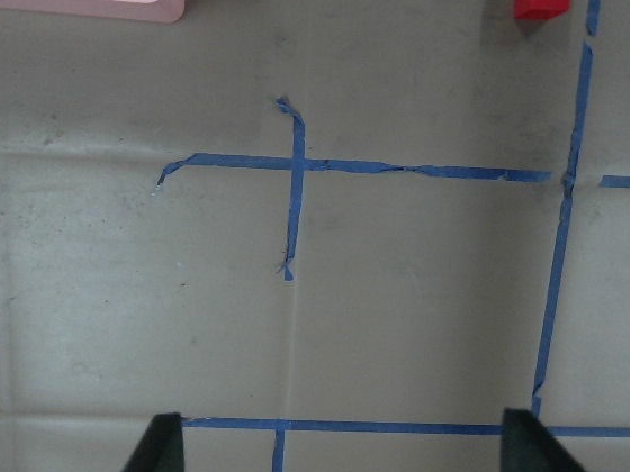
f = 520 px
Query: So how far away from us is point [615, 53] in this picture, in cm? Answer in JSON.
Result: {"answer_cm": 44.1}
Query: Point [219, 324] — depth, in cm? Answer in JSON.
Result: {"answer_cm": 45.9}
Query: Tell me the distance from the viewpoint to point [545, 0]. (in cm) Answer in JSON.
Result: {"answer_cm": 39.9}
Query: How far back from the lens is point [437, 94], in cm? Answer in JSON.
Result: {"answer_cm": 43.6}
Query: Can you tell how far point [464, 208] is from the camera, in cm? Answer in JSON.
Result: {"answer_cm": 45.7}
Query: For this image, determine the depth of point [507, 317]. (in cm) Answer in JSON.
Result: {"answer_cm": 47.9}
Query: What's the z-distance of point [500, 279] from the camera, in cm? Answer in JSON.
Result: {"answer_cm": 47.1}
